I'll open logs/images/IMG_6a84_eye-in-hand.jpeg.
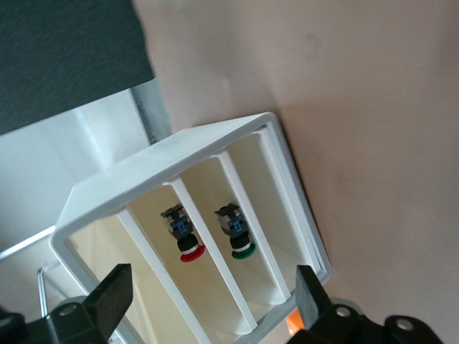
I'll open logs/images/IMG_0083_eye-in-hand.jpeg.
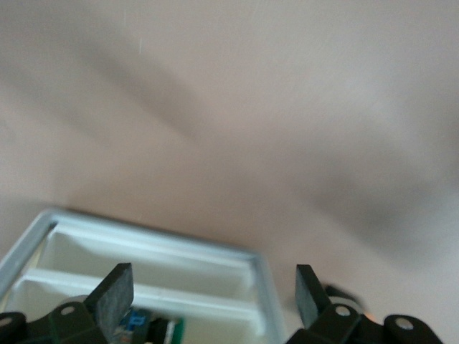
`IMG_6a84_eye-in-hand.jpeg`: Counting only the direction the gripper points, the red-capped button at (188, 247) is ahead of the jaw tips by 225 millimetres.
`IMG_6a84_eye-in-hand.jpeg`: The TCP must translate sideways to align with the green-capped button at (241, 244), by 24 millimetres to the right.
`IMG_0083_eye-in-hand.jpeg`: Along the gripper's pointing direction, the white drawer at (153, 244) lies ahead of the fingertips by 183 millimetres.
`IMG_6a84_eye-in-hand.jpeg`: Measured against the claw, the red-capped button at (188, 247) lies left.
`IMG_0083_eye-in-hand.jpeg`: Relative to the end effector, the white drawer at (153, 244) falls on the left.
